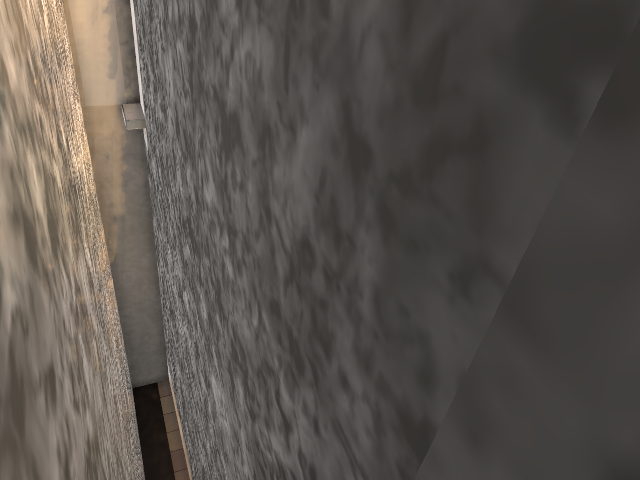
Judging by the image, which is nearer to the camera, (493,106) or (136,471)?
(493,106)

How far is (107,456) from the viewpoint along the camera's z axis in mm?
471

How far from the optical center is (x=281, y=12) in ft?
1.001

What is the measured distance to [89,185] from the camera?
1048 mm

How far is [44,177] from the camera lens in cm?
33.5

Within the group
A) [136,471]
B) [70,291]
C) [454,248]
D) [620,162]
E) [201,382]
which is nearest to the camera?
[620,162]

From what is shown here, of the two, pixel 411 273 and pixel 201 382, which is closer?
pixel 411 273

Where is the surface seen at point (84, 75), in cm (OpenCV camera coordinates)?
(-60.4, -42.2, 129.2)

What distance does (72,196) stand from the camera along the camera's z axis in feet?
1.798

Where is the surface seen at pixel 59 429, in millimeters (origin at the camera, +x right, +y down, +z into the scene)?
(-124, 91, 241)

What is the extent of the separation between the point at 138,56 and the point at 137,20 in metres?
0.122

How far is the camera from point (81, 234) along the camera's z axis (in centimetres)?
59.2

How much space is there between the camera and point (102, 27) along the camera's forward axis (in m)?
1.240

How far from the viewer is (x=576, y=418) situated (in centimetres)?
14.1

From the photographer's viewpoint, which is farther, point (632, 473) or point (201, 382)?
point (201, 382)

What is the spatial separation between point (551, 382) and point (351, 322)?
0.138m

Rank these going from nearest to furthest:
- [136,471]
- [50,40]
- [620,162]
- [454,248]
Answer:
[620,162]
[454,248]
[50,40]
[136,471]

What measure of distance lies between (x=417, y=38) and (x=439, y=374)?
0.425ft

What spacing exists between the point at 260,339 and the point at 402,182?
0.313 meters

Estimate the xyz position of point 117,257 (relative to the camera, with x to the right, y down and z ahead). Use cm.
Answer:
(-67.3, 5.8, 167.4)

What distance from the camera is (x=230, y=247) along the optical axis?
1.803ft

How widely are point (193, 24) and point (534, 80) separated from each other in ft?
1.649

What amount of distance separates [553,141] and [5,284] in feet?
0.606
